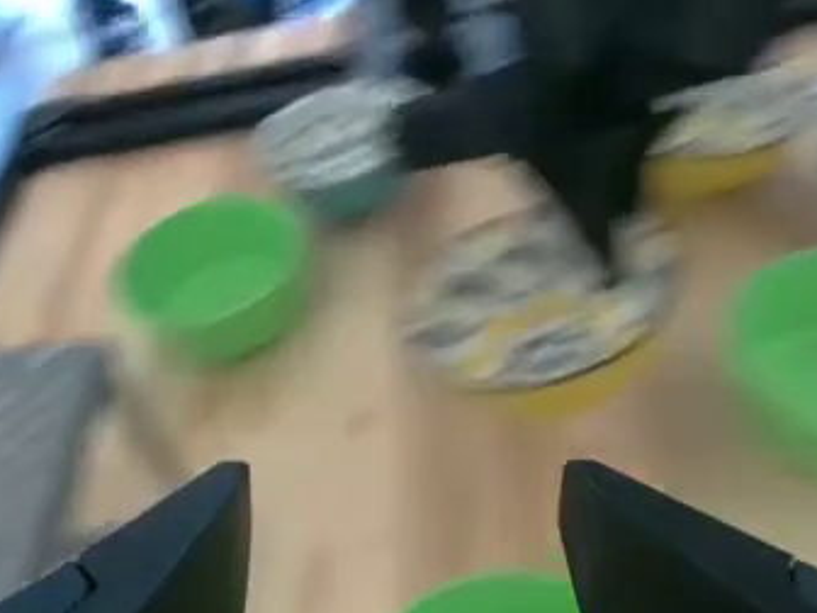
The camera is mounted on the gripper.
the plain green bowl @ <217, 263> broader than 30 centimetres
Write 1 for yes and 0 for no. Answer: 0
